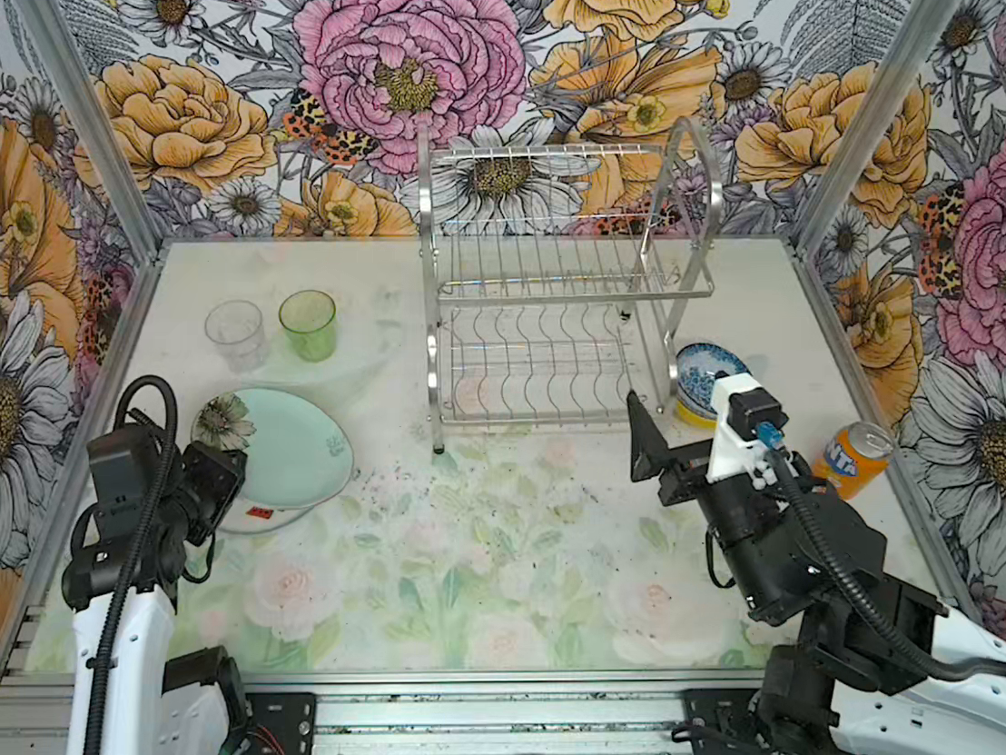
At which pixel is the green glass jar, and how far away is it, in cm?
(303, 318), 103.6 cm
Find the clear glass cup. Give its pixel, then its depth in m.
(241, 339), 1.001 m
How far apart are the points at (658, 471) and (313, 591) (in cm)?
47.4
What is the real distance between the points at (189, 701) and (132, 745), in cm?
18.9
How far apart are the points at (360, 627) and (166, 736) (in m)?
0.286
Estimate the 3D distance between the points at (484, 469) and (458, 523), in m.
0.087
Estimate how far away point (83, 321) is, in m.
1.074
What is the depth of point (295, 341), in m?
1.029
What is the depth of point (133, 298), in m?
1.223
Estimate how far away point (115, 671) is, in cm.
48.6
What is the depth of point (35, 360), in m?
0.943
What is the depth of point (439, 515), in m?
0.916
